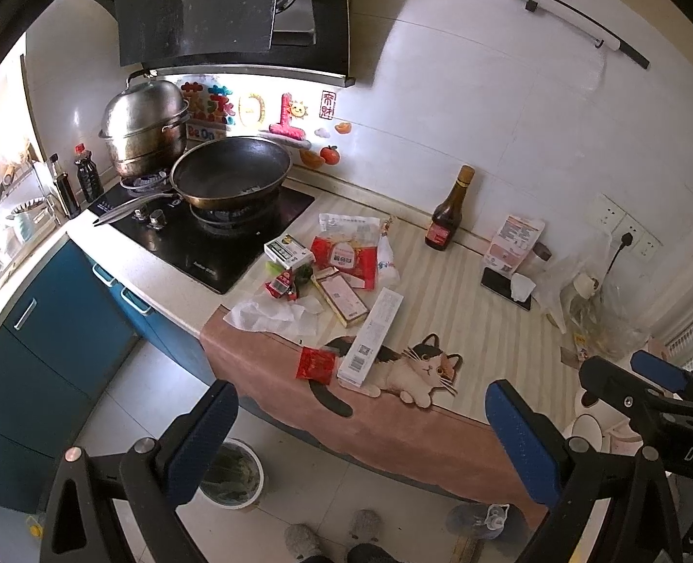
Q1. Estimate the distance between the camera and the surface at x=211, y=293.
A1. It's roughly 0.583 m from the lens.

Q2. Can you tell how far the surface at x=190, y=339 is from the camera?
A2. Looks like 0.625 m.

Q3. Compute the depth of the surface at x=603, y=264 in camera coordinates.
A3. 0.512 m.

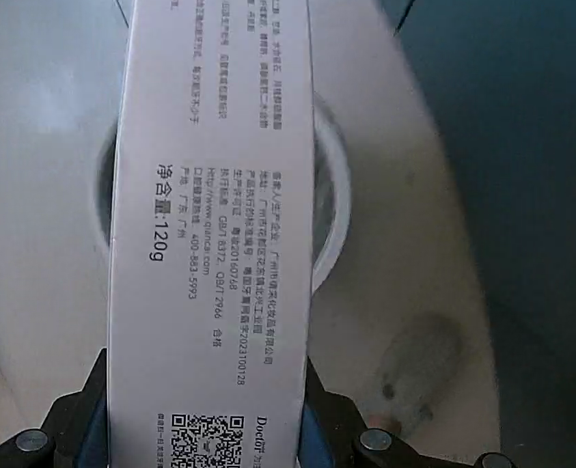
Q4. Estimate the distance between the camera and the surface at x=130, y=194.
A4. It's roughly 0.088 m from the lens.

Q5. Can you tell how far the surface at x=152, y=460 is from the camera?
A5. Looks like 0.085 m.

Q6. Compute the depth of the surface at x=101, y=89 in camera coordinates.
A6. 0.600 m.

